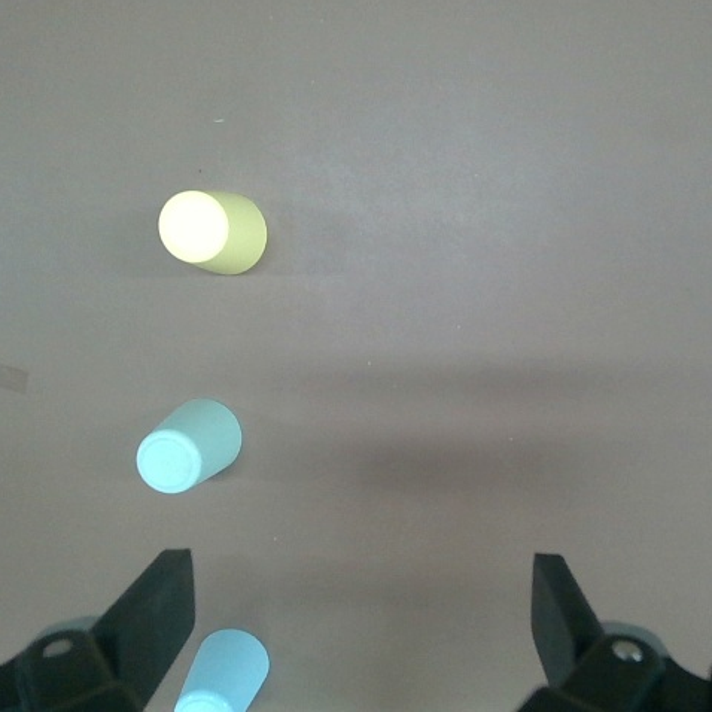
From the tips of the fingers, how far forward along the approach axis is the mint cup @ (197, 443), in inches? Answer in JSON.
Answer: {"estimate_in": 12.7}
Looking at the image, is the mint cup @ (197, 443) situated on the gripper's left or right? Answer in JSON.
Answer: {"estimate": "left"}
